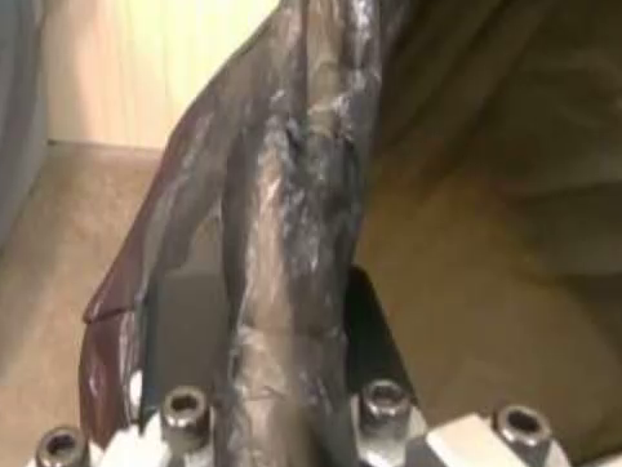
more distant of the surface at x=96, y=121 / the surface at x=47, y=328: The surface at x=96, y=121.
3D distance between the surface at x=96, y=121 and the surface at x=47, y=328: 302 millimetres.
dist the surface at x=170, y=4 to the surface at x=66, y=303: 331 millimetres.
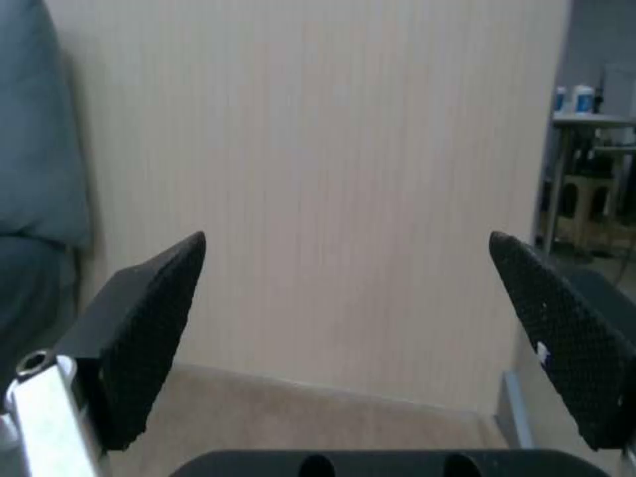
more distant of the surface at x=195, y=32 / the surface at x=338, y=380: The surface at x=338, y=380.
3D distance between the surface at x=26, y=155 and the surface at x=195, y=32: 451 millimetres.
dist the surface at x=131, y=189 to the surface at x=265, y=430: 588 millimetres.
